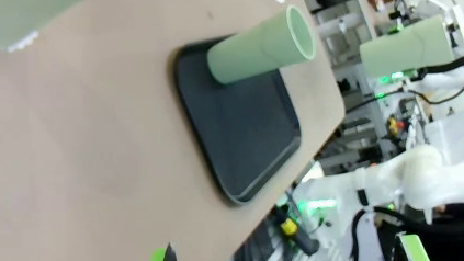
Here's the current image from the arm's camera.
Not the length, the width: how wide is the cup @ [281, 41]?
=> The cup @ [281, 41]: about 7.0 cm.
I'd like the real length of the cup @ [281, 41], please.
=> Best guess, 17.7 cm.
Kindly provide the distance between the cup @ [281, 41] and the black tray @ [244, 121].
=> approx 18.5 cm
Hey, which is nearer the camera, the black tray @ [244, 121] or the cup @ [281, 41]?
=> Should be the cup.
